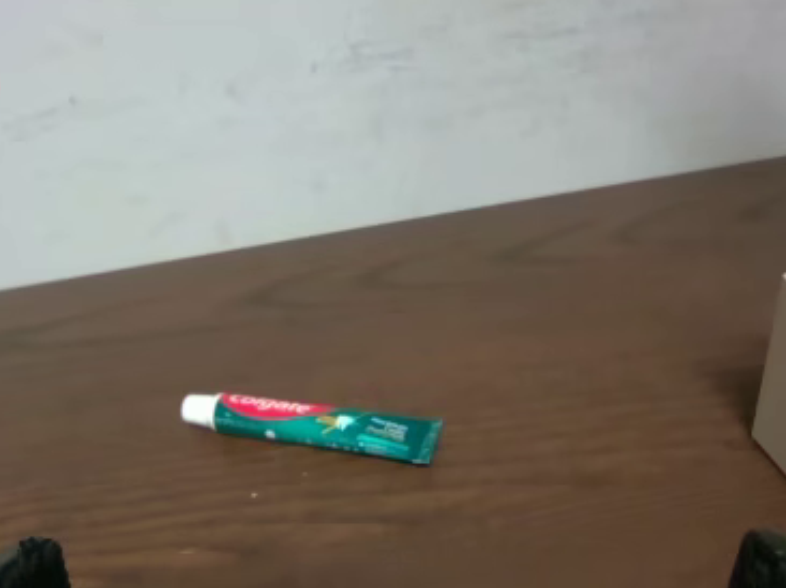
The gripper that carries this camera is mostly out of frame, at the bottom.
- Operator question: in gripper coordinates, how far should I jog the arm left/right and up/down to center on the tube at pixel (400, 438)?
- 9 mm right, 140 mm down
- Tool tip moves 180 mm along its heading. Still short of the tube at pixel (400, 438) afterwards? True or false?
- true
